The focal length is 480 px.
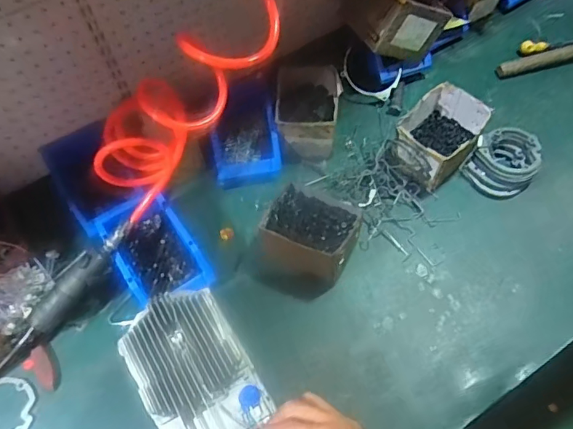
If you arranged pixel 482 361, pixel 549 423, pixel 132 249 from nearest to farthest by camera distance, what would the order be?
pixel 482 361
pixel 132 249
pixel 549 423

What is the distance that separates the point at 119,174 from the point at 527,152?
2.258 feet

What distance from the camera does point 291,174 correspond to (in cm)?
89.5

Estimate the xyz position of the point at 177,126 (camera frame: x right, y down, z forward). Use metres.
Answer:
(-0.154, -0.124, 0.685)

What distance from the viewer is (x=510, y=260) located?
789 millimetres

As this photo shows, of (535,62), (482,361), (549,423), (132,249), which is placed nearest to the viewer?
(482,361)

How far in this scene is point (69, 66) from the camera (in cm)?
78.6

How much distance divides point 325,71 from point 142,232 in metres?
0.440

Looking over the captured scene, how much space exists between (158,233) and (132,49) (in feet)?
1.032

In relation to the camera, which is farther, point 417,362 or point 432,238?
point 432,238

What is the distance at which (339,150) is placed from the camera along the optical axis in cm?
90.8

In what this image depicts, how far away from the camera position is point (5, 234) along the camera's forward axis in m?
0.789

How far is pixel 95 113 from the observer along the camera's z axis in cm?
87.5

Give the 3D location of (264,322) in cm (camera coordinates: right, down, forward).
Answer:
(-3.4, 17.1, 76.1)

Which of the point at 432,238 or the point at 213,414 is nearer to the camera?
the point at 213,414

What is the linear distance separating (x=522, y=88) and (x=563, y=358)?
849 mm

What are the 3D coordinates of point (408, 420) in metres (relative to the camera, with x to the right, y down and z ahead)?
(0.172, 0.291, 0.675)

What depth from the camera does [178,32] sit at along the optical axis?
83.8cm

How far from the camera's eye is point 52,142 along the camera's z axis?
83.8cm

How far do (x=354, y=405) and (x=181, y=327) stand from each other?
0.285m

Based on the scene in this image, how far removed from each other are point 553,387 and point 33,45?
1490mm

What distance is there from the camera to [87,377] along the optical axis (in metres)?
0.735
